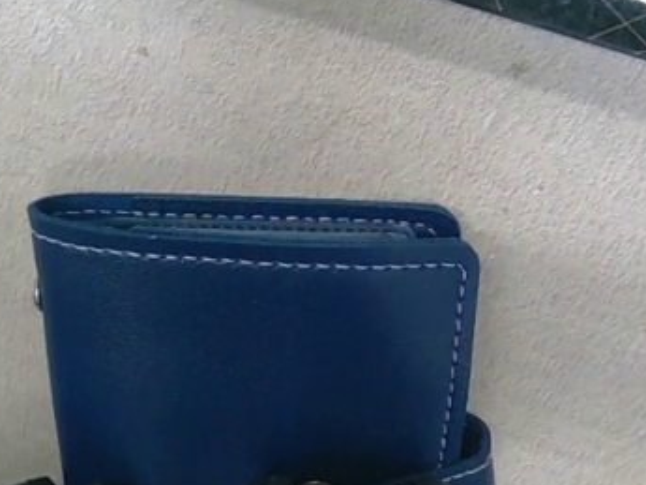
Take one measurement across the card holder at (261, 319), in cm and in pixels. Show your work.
True size ≈ 8.2 cm
Edge pixels: (63, 457), (485, 429)
Apparent size = √((485 - 63)² + (457 - 429)²) = 423 px
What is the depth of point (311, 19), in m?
0.130
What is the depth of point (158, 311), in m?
0.143
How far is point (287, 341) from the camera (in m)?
0.146
